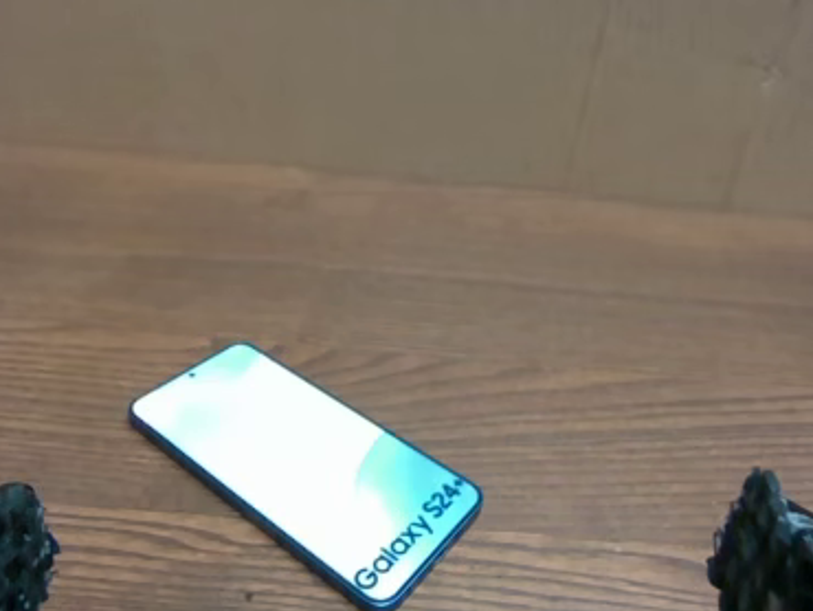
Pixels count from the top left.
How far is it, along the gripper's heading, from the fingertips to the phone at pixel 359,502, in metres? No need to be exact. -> 0.16
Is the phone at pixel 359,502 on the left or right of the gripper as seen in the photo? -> left
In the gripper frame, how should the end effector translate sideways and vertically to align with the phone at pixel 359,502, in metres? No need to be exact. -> 0.02 to the left and 0.15 down
